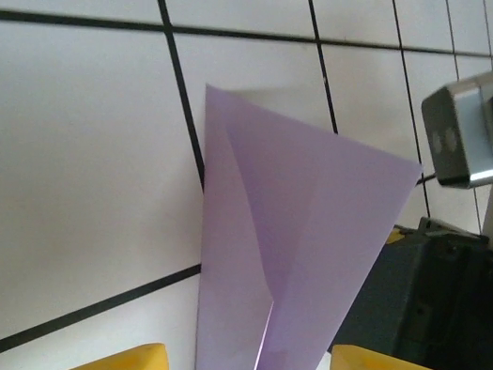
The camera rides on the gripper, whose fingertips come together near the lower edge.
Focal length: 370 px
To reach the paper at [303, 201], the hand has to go right.
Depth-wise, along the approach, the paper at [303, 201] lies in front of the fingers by 5.8 cm.
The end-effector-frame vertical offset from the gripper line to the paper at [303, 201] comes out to 2.0 cm up.
